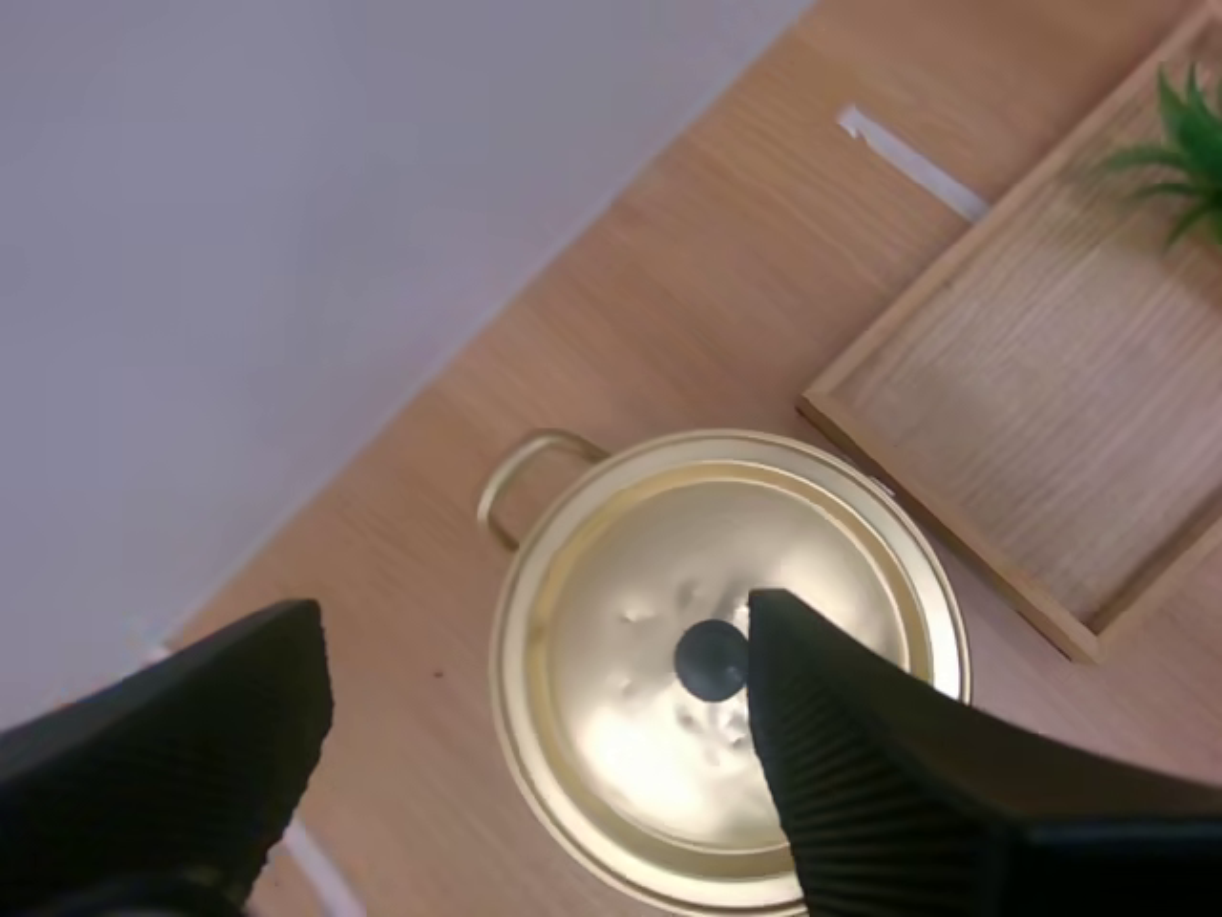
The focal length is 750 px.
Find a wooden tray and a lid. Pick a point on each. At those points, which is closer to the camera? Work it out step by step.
Wooden tray: at (1033, 396), depth ≈ 32.8 cm
Lid: at (621, 625), depth ≈ 27.8 cm
Comparison: 27.8 < 32.8
Closer to the camera: lid
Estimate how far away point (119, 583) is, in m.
0.32
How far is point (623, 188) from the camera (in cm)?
39.0
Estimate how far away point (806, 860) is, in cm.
9.2
